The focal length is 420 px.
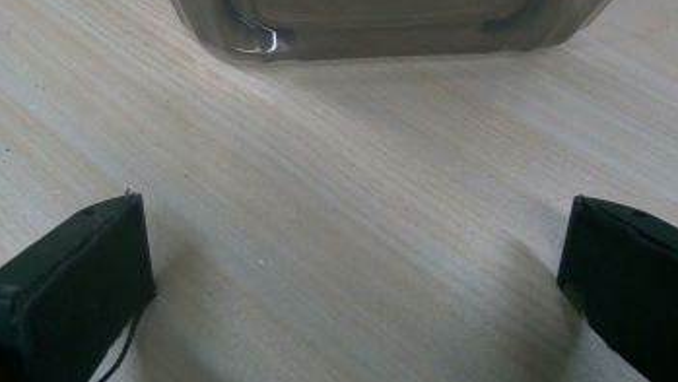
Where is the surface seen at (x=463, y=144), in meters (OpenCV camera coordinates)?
(0.034, -0.013, 0.117)

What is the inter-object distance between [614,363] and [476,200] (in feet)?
0.148

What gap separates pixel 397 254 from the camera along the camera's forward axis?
103 mm

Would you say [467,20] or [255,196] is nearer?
[255,196]

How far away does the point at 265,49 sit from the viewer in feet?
0.410

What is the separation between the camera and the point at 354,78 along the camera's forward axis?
12.5 centimetres

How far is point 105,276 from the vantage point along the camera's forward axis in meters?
0.068

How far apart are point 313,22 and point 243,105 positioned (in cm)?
3.6

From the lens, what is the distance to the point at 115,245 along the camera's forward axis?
0.233 feet

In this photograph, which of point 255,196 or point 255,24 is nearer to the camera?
point 255,196

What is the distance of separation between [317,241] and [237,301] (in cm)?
2.3

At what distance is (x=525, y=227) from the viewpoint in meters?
0.107

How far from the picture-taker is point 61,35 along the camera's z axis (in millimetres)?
127

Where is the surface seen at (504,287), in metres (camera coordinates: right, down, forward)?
(0.038, 0.023, 0.101)

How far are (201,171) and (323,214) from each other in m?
0.034

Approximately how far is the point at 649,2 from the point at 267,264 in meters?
0.150

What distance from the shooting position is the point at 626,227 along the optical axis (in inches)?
2.85

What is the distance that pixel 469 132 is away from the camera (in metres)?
0.118

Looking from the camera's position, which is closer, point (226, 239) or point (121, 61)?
point (226, 239)

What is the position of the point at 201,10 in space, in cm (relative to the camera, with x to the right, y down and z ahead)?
(-4.2, -5.5, 12.4)

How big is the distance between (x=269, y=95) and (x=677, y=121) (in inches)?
4.55
